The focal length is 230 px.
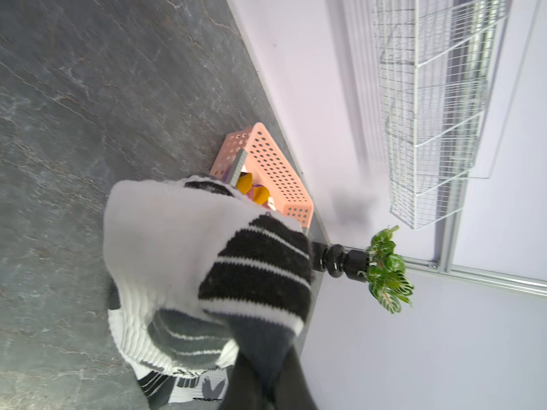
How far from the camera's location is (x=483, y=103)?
419 millimetres

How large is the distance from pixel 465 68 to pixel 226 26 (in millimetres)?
418

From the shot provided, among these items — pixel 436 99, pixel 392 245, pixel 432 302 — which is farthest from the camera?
pixel 432 302

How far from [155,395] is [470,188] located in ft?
2.43

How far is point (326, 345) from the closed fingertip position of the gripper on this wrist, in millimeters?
861

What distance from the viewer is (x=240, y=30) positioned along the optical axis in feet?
1.52

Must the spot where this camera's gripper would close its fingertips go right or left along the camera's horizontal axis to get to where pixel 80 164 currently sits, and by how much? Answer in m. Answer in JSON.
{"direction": "left", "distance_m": 0.217}

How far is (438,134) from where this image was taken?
1.606 ft

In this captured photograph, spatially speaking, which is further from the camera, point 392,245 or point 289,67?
point 392,245

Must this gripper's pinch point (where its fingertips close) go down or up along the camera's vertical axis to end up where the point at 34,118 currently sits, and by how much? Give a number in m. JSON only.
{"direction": "up", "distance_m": 0.131}

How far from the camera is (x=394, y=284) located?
2.047 ft

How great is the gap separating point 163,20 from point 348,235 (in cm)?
85.8

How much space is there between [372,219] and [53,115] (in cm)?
84.0

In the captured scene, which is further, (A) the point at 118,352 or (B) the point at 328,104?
(B) the point at 328,104

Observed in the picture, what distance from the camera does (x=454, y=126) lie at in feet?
1.54

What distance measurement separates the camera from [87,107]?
25.3cm

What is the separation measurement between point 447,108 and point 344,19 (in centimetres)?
25.0

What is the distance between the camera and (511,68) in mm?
375

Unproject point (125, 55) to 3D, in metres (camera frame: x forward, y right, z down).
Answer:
(0.284, -0.192, -0.181)

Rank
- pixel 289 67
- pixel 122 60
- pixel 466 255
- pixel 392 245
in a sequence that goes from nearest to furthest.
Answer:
pixel 122 60 → pixel 289 67 → pixel 392 245 → pixel 466 255

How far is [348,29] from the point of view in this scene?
17.33 inches

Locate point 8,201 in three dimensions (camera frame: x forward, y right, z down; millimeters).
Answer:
(205, -255, -3)

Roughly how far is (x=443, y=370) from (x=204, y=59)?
3.218 ft

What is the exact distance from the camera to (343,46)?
464mm

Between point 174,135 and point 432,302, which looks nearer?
point 174,135

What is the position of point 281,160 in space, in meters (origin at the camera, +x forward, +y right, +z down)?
(0.476, 0.015, -0.085)

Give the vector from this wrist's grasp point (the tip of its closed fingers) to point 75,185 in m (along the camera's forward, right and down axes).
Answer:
(0.152, -0.220, -0.070)
